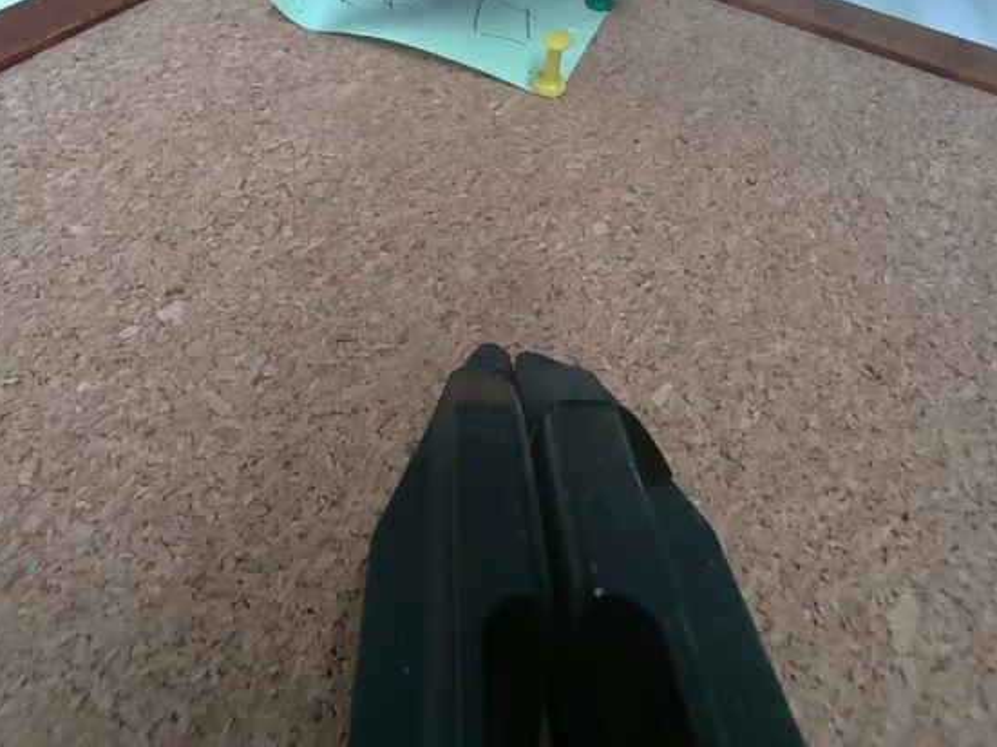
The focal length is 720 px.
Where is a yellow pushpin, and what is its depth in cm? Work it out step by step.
Position in the image: (550, 85)
Opposite edges: (546, 97), (559, 31)
Size in the image = √((559 − 546)² + (97 − 31)²) = 67 px
True size ≈ 1.4 cm
Distance from the camera = focal length × true size ÷ size in the image = 720 × 1.4 ÷ 67 = 15.0 cm
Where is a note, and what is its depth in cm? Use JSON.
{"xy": [491, 22], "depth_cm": 17.6}
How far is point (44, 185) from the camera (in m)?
0.13
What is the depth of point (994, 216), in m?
0.14
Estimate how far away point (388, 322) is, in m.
0.12
